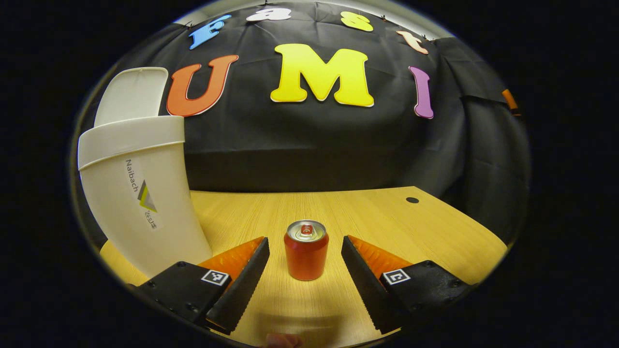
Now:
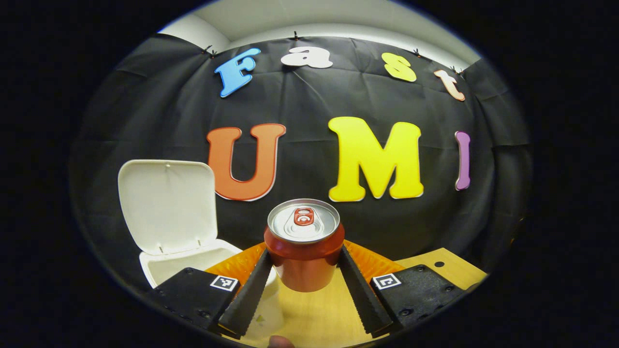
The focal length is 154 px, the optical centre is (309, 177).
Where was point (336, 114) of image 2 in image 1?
[284, 43]
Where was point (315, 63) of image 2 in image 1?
[275, 17]
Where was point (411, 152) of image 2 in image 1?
[356, 68]
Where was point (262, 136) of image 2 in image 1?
[217, 64]
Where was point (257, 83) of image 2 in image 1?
[221, 35]
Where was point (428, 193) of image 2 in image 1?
[381, 108]
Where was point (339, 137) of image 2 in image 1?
[283, 55]
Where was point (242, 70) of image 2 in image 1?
[211, 30]
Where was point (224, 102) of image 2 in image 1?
[191, 52]
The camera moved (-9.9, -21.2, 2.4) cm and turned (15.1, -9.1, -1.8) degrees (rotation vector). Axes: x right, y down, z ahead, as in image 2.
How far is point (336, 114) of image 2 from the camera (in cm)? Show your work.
In image 1: (284, 43)
Lens distortion: too large to triangulate
Estimated depth: about 45.8 cm
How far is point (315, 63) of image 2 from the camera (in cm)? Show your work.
In image 1: (275, 17)
Lens distortion: too large to triangulate
Estimated depth: about 47.9 cm
